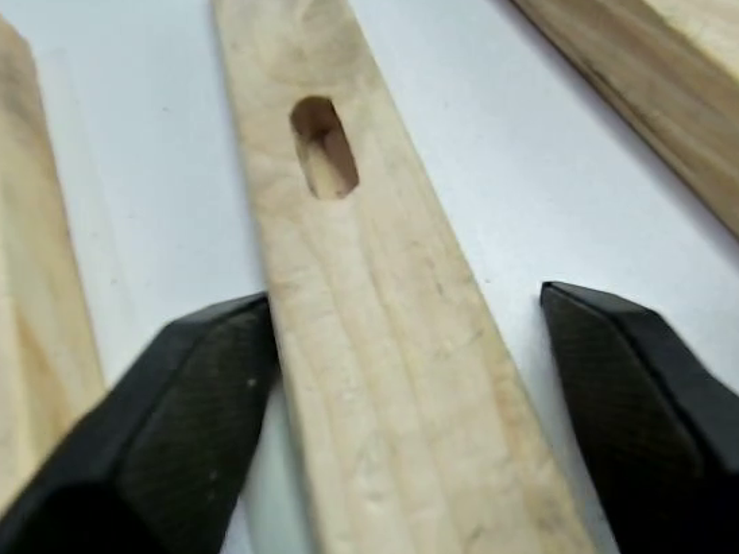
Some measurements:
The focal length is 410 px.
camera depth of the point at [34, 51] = 16 cm
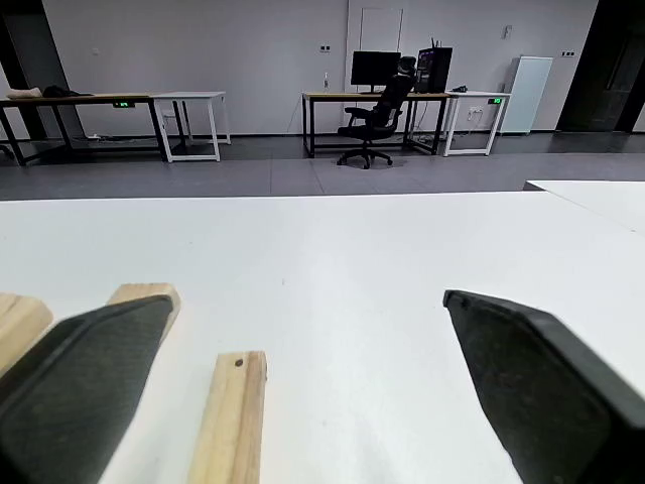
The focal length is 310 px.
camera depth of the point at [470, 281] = 25 cm
